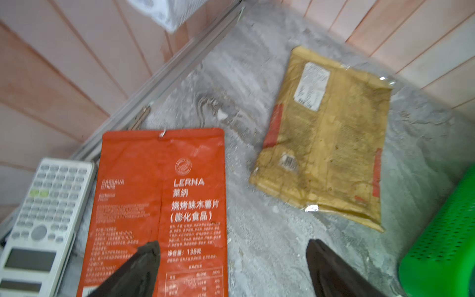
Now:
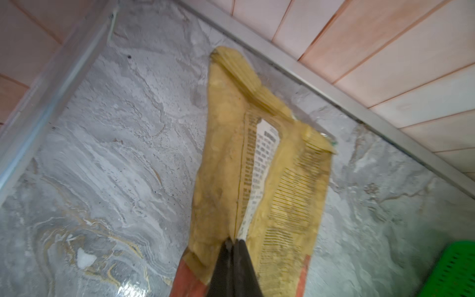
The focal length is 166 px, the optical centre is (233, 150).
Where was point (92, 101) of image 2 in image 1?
[232, 41]
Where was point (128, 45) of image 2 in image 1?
[252, 20]
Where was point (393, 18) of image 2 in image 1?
[406, 2]
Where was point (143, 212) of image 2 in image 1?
[255, 98]
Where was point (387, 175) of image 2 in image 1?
[415, 108]
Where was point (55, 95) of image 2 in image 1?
[215, 36]
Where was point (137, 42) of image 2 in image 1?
[257, 19]
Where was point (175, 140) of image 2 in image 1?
[274, 65]
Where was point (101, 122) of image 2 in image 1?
[236, 51]
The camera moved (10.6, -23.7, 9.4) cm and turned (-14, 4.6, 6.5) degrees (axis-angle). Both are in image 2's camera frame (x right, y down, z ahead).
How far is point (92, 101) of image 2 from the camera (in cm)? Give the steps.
In image 1: (232, 41)
Lens distortion: small, but non-square pixels can throw off triangulation
Depth by eye ~ 19.1 cm
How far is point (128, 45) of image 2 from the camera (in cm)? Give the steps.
In image 1: (252, 20)
Lens distortion: small, but non-square pixels can throw off triangulation
Depth by eye ~ 20.1 cm
